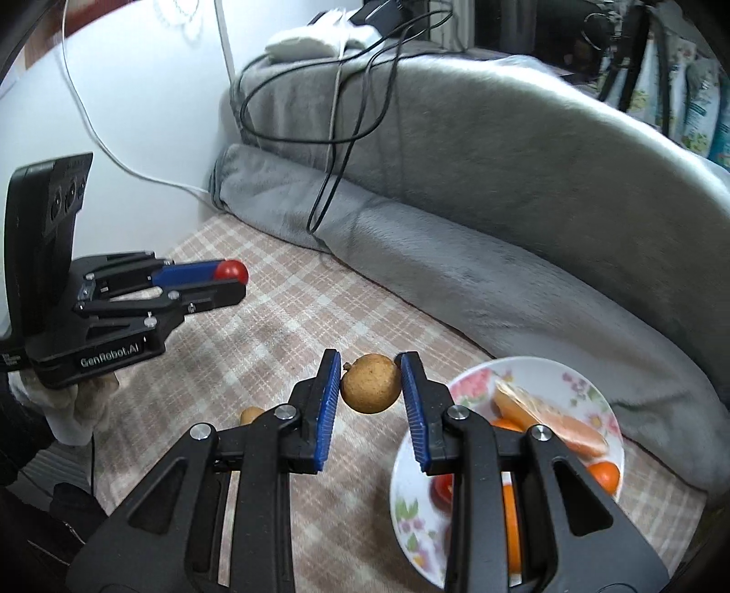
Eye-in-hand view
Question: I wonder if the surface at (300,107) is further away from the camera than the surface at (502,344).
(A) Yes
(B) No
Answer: A

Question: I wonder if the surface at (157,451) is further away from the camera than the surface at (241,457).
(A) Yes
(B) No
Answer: A

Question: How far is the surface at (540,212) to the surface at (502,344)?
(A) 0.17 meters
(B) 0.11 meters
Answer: B

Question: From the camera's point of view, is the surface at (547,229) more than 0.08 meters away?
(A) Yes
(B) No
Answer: A

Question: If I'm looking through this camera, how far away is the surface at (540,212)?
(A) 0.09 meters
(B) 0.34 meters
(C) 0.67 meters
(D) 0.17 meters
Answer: D

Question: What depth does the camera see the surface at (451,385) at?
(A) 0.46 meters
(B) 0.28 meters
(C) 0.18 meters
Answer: C

